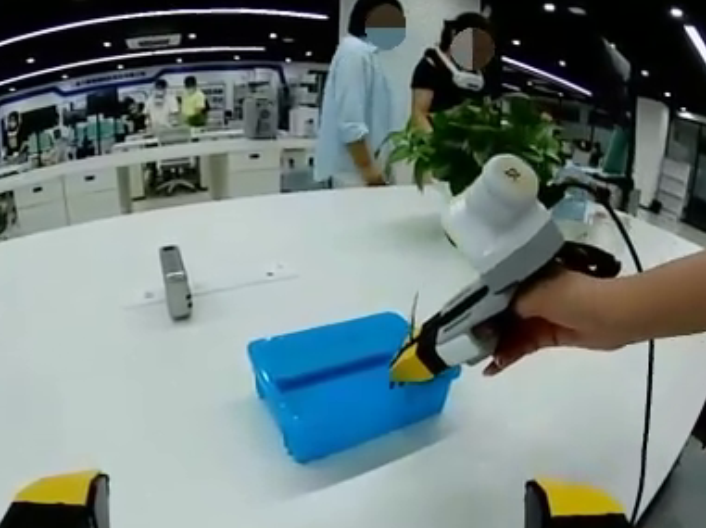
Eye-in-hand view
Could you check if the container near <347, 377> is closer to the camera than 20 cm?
no
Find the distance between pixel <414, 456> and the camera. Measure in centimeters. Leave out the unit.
30
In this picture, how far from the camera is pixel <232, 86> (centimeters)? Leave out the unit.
501
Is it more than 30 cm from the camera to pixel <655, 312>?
no
